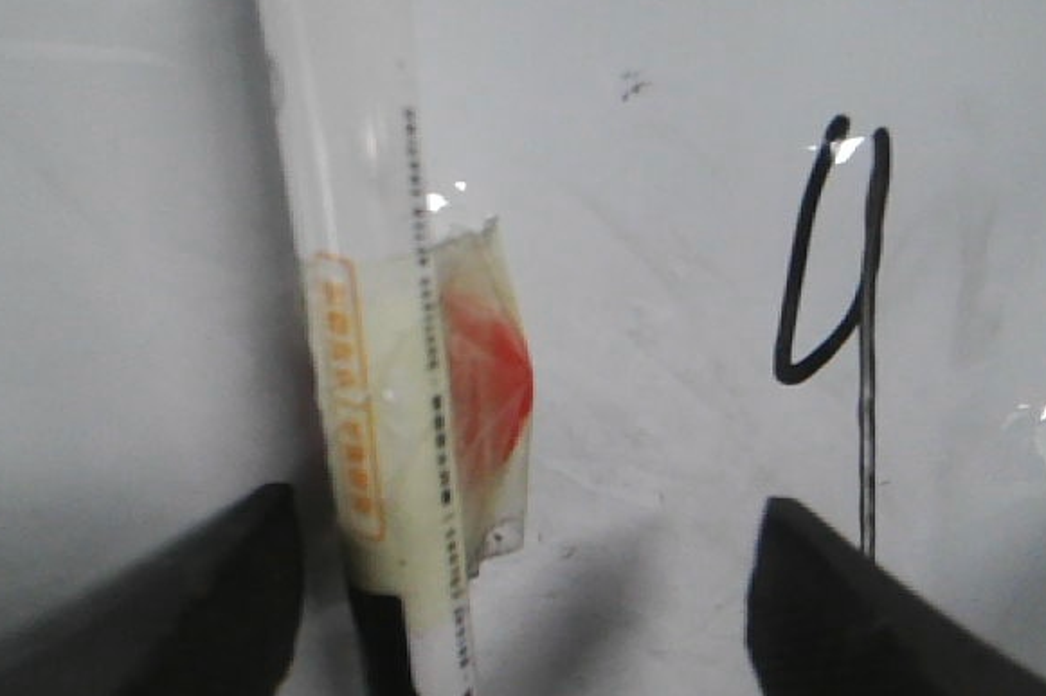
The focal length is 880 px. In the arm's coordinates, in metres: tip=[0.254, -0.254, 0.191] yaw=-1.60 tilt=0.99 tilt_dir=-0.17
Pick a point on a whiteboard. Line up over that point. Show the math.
Whiteboard: pixel (634, 71)
Spot straight below the gripper: (479, 614)
Offset right in the picture ≈ 0.007 m
Offset up in the picture ≈ 0.061 m
Picture right, in the arm's axes = (cos(yaw), sin(yaw)) = (cos(-1.60), sin(-1.60)) = (-0.029, -1.000)
Picture up, in the arm's axes = (-sin(yaw), cos(yaw)) = (1.000, -0.029)
Move = offset right * picture right + offset up * picture up = 0.007 * (-0.029, -1.000) + 0.061 * (1.000, -0.029) = (0.061, -0.009) m
Target = tip + move = (0.254, -0.254) + (0.061, -0.009) = (0.315, -0.263) m
Distance to move = sqrt(0.061^2 + (-0.009)^2) = 0.062 m
Lined up already (within 0.02 m)? 0.062 >= 0.02, so no
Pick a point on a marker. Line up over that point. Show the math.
Marker: pixel (333, 2)
Spot straight below the gripper: (479, 614)
Offset right in the picture ≈ -0.033 m
Offset up in the picture ≈ 0.034 m
Picture right, in the arm's axes = (cos(yaw), sin(yaw)) = (cos(-1.60), sin(-1.60)) = (-0.029, -1.000)
Picture up, in the arm's axes = (-sin(yaw), cos(yaw)) = (1.000, -0.029)
Move = offset right * picture right + offset up * picture up = -0.033 * (-0.029, -1.000) + 0.034 * (1.000, -0.029) = (0.035, 0.032) m
Target = tip + move = (0.254, -0.254) + (0.035, 0.032) = (0.289, -0.222) m
Distance to move = sqrt(0.035^2 + 0.032^2) = 0.047 m
Lined up already (within 0.02 m)? 0.047 >= 0.02, so no
